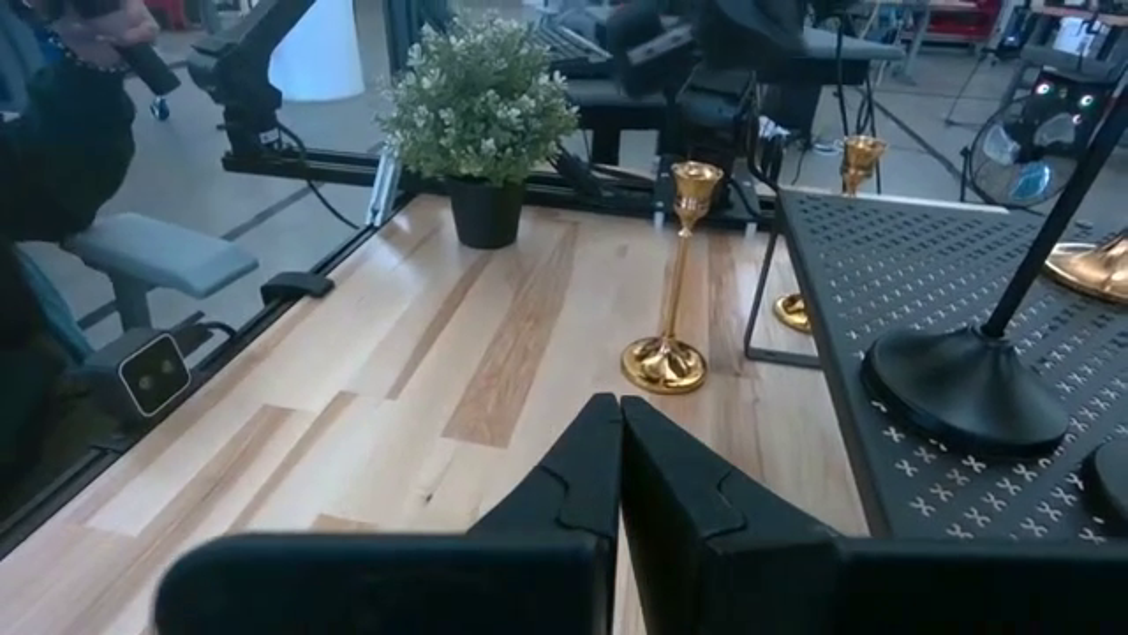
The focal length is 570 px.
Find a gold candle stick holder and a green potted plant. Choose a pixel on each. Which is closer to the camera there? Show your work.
Gold candle stick holder: pixel (864, 149), depth ≈ 44.4 cm
Green potted plant: pixel (480, 120), depth ≈ 50.7 cm
Compare the depths: 44.4 < 50.7
Closer to the camera: gold candle stick holder
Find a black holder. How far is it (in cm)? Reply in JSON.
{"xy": [954, 387], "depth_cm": 20.5}
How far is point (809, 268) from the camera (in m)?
0.313
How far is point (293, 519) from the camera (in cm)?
32.7
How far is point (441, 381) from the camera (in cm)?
43.5
